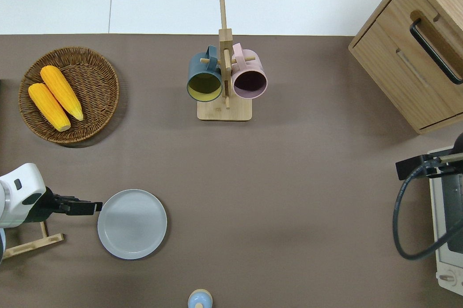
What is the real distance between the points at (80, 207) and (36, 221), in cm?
8.0
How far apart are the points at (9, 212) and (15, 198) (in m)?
0.03
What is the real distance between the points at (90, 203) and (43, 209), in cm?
8.6
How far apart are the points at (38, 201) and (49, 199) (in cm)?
2.2
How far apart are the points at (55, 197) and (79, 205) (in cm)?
5.8
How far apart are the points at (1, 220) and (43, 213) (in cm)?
7.6
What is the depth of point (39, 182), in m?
0.53
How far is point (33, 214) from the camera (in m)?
0.57
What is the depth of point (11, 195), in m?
0.51
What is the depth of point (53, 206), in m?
0.60
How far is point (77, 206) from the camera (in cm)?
61.9
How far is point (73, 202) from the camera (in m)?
0.61
